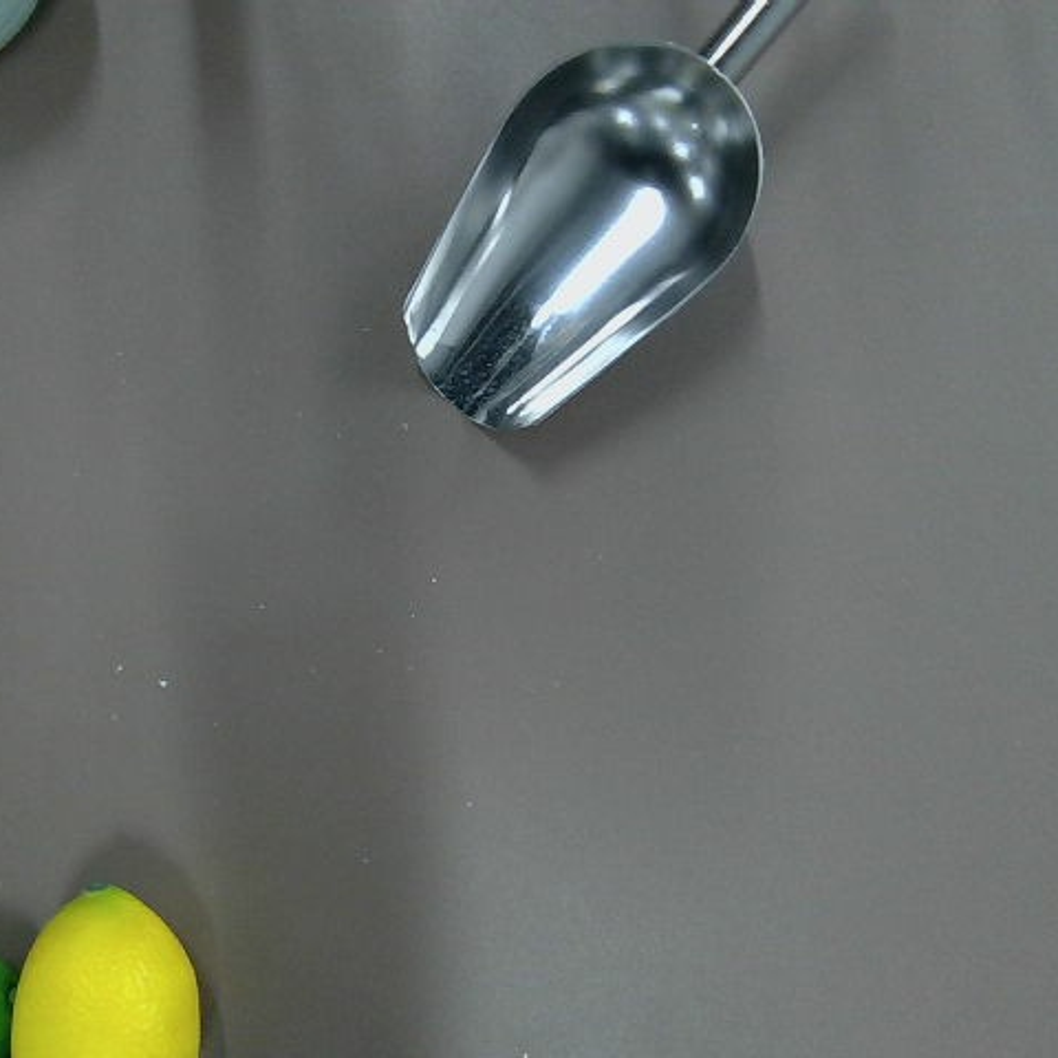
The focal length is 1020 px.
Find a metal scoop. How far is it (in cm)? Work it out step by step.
Pixel: (607, 203)
Opposite edges: (525, 99), (707, 281)
Size in the image = sqrt((707 - 525)**2 + (281 - 99)**2) = 257 px
Real size ~ 9.7 cm
Depth = focal length * real size / size in the image = 1020 * 9.7 / 257 = 38.5 cm
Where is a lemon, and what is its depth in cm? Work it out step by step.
Pixel: (106, 990)
Opposite edges: (23, 972), (192, 972)
Size in the image = 192 - 23 = 169 px
Real size ~ 6.0 cm
Depth = focal length * real size / size in the image = 1020 * 6.0 / 169 = 36.2 cm
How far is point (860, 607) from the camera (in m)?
0.38
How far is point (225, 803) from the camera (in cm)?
41.1
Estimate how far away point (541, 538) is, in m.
0.40
